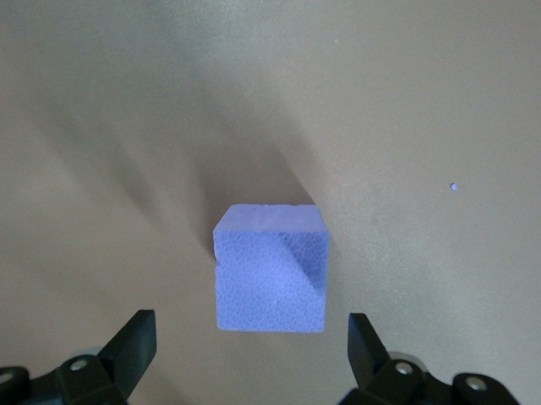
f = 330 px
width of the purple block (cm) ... 5.7
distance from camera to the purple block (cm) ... 16.8
